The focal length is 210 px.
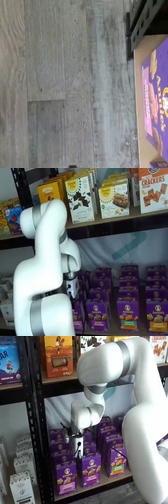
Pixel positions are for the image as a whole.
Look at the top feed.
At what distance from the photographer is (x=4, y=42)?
49.7cm

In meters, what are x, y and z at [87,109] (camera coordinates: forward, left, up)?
(0.466, -0.007, -0.056)

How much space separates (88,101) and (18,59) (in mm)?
185

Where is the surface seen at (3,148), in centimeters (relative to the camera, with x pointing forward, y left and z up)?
(47.3, 17.6, -14.2)

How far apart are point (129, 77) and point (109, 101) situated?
0.222 feet

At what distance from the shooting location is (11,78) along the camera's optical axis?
0.487 m

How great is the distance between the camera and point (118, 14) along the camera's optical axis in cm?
48.5

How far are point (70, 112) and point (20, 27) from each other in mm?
226

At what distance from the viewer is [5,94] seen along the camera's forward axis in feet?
1.589

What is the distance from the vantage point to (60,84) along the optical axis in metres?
0.476

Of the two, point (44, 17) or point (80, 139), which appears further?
point (44, 17)

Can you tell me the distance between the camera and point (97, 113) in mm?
464

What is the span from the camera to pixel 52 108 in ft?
1.551

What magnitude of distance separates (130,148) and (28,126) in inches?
9.04

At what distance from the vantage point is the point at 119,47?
475 millimetres

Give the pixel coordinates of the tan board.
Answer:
(139, 70)
